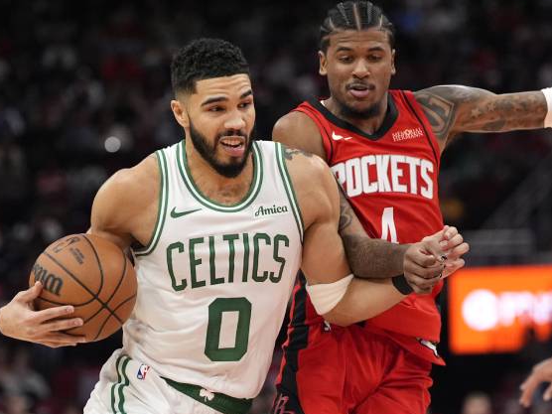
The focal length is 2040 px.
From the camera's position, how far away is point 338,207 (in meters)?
8.48

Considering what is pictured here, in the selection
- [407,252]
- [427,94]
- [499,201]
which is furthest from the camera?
[499,201]

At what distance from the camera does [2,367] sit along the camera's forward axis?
21709 mm

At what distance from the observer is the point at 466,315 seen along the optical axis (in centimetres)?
2194

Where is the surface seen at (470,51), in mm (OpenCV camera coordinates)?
(3055, -2453, 32074)

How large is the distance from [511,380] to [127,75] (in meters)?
10.1

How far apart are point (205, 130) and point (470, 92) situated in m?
2.09

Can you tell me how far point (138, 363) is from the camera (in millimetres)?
8256

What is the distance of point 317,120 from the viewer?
910 centimetres

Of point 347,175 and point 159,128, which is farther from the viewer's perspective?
point 159,128

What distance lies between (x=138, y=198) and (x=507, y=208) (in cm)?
1876

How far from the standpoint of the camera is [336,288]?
27.7 feet

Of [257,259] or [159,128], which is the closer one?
[257,259]

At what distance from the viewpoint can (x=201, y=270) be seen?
7991 mm

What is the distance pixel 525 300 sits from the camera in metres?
22.5

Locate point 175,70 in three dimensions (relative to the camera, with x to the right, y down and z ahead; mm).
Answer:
(-408, -550, 8241)

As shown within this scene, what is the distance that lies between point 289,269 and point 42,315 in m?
1.20

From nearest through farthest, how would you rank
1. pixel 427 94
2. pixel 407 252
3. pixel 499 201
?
pixel 407 252 < pixel 427 94 < pixel 499 201

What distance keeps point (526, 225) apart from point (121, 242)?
1899 centimetres

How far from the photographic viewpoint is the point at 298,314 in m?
9.20

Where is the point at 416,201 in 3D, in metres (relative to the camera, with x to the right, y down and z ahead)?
(0.62, -0.03, 9.01)

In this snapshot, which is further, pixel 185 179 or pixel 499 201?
pixel 499 201

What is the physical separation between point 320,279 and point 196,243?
71 cm
